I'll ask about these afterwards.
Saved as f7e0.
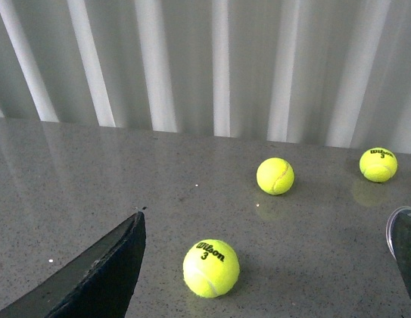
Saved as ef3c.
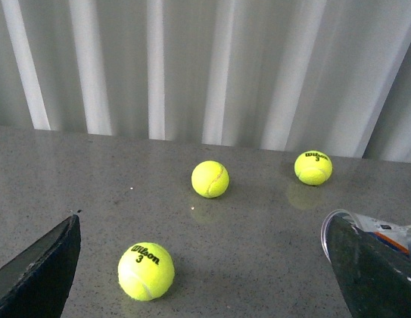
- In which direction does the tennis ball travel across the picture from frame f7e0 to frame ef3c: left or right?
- Left.
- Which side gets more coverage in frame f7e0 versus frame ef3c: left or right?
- Left.
